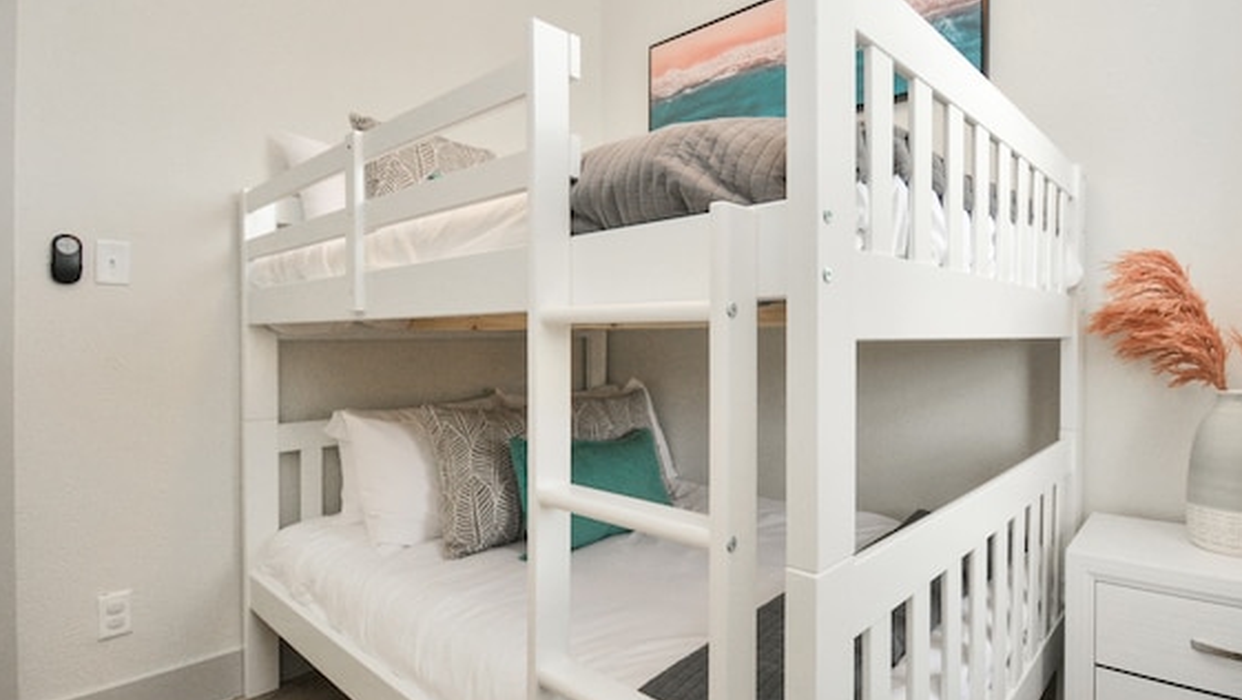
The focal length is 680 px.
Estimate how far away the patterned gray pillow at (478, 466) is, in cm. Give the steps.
Edges: (471, 400), (471, 555)
Physical size ~ 38.4 cm
Size in pixels = 555 - 400 = 155 px
Depth = focal length * physical size / size in pixels = 680 * 38.4 / 155 = 168.5 cm
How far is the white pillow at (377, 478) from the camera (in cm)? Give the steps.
Edges: (387, 410), (387, 546)
Physical size ~ 34.9 cm
Size in pixels = 546 - 410 = 136 px
Depth = focal length * physical size / size in pixels = 680 * 34.9 / 136 = 174.5 cm
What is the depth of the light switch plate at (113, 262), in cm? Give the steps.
Edges: (113, 239), (113, 285)
Physical size ~ 11.3 cm
Size in pixels = 285 - 239 = 46 px
Depth = focal length * physical size / size in pixels = 680 * 11.3 / 46 = 167.0 cm
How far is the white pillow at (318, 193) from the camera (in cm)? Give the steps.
Edges: (289, 133), (323, 215)
Physical size ~ 23.9 cm
Size in pixels = sqrt((323 - 289)**2 + (215 - 133)**2) = 89 px
Depth = focal length * physical size / size in pixels = 680 * 23.9 / 89 = 182.6 cm
